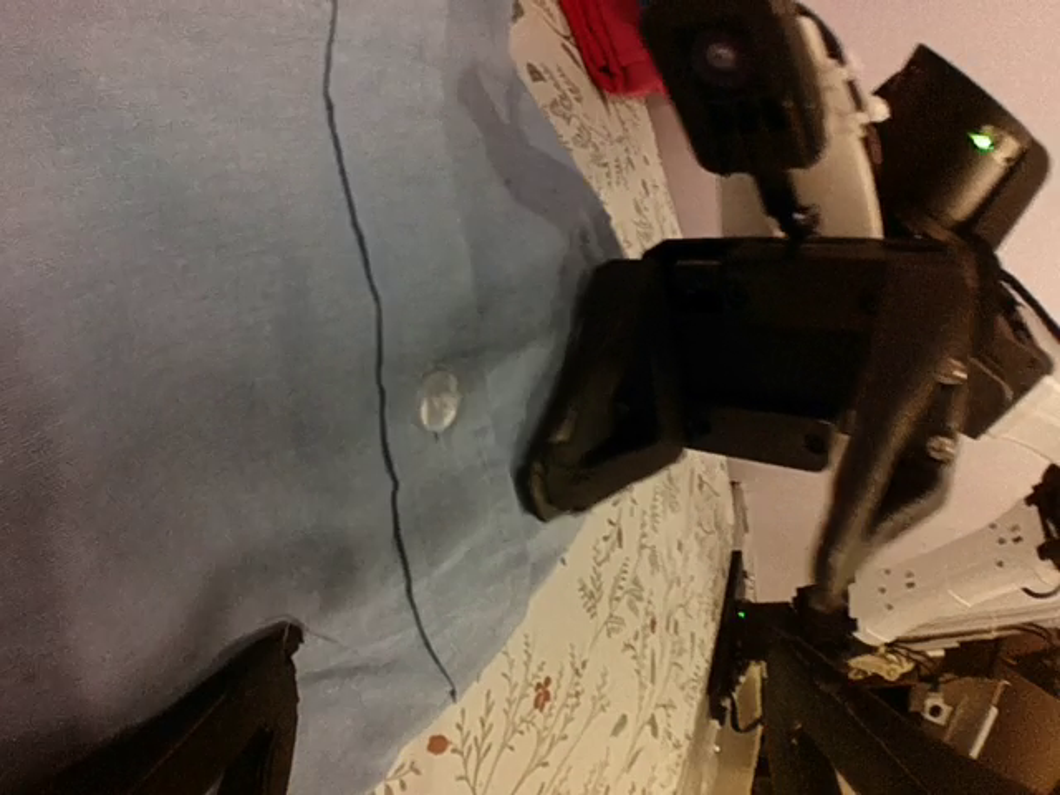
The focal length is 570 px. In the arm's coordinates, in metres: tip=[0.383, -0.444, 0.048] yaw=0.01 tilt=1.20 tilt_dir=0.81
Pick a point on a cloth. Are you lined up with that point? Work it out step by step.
Cloth: at (196, 497)
Where the gripper would land, going straight down: (359, 648)
Offset right in the picture ≈ -0.042 m
Offset up in the picture ≈ 0.029 m
Picture right, in the arm's axes = (cos(yaw), sin(yaw)) = (cos(0.01), sin(0.01)) = (1.000, 0.010)
Picture up, in the arm's axes = (-sin(yaw), cos(yaw)) = (-0.010, 1.000)
Move = offset right * picture right + offset up * picture up = -0.042 * (1.000, 0.010) + 0.029 * (-0.010, 1.000) = (-0.042, 0.029) m
Goal = tip + move = (0.383, -0.444) + (-0.042, 0.029) = (0.341, -0.415) m
Length of the move = sqrt((-0.042)^2 + 0.029^2) = 0.051 m
Lined up (within 0.02 m)? 0.051 >= 0.02, so no
